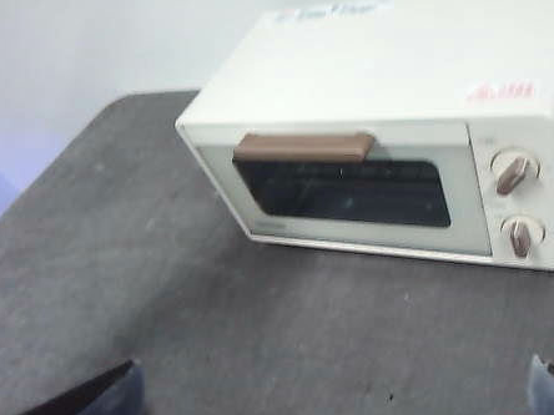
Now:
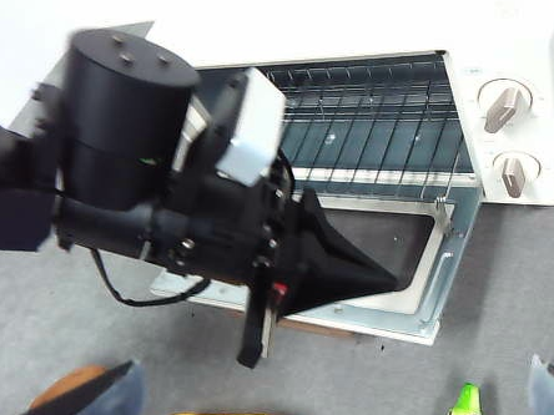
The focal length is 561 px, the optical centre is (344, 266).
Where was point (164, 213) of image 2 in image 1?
moved
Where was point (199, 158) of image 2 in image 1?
moved
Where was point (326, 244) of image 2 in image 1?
moved
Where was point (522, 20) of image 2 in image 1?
[532, 104]
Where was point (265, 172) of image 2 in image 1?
moved
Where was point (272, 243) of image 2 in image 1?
moved
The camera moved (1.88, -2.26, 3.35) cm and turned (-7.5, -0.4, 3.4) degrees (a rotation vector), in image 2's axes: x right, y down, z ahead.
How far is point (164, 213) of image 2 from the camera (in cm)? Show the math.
Same point in image 1: it moved, so can't triangulate
Estimated depth ~ 29.2 cm
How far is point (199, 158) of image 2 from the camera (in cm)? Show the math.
Same point in image 1: it moved, so can't triangulate
Estimated depth ~ 29.8 cm
